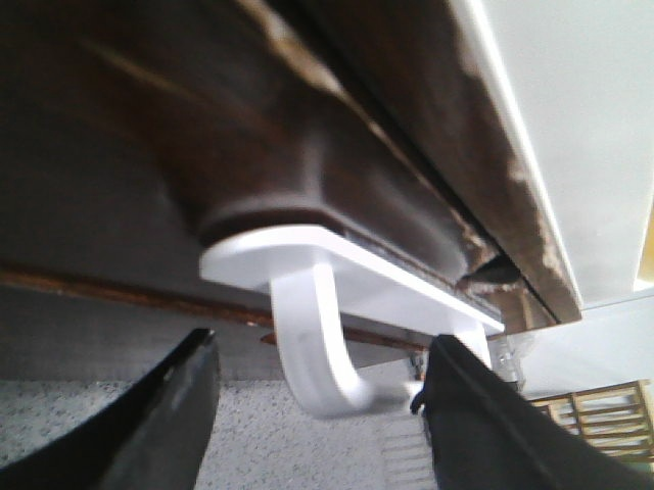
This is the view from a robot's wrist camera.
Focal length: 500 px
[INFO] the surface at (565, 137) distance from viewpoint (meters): 0.099
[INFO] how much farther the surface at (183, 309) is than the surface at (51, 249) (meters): 0.045
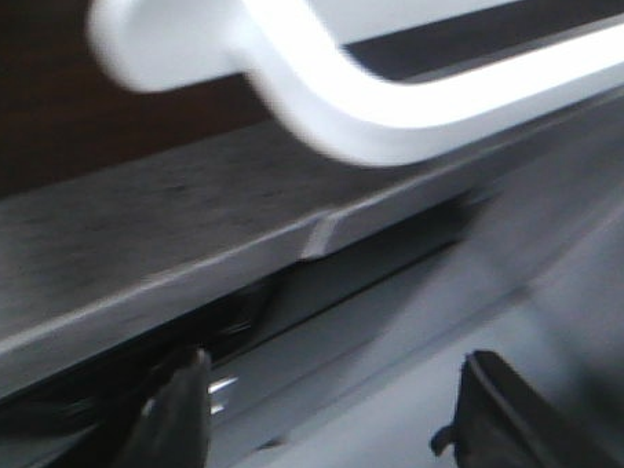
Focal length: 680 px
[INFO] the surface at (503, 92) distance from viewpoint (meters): 0.105
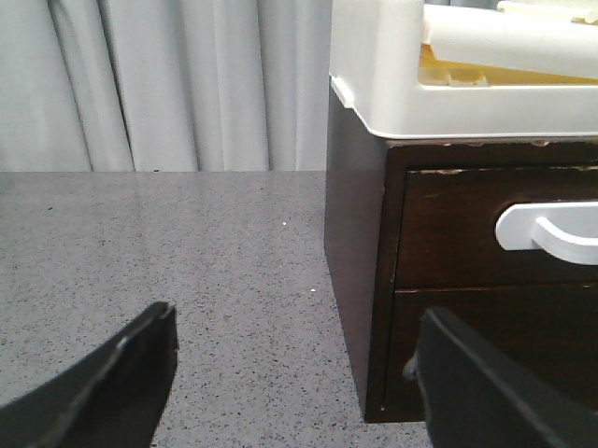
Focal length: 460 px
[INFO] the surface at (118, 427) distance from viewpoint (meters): 0.080
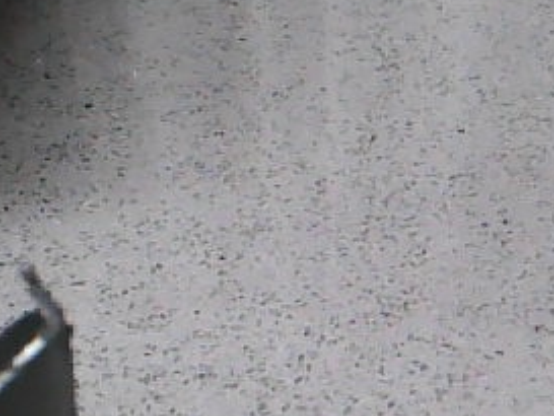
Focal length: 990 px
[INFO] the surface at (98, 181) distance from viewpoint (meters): 0.372
